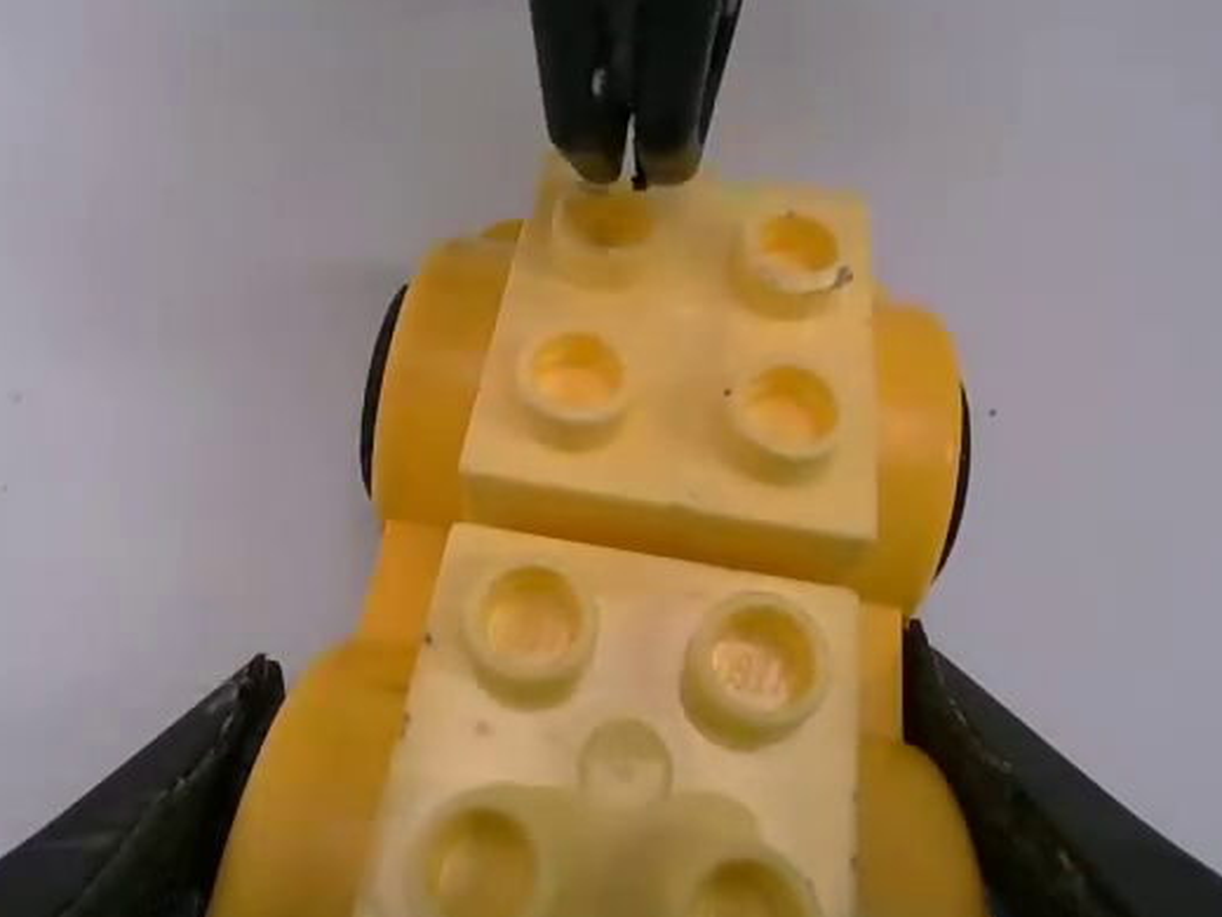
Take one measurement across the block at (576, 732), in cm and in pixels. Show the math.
Real span ≈ 3.2 cm
Edge pixels: (403, 728), (856, 739)
Span in pixels = sqrt((856 - 403)^2 + (739 - 728)^2) = 453 px
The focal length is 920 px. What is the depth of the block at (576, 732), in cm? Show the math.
Distance from the camera = focal length * real span / span in pixels = 920 * 3.2 / 453 = 6.5 cm
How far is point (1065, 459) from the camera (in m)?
0.120
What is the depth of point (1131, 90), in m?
0.157
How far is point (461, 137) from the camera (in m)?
0.148
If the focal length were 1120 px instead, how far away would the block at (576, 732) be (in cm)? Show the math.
Distance from the camera = focal length * real span / span in pixels = 1120 * 3.2 / 453 = 7.9 cm
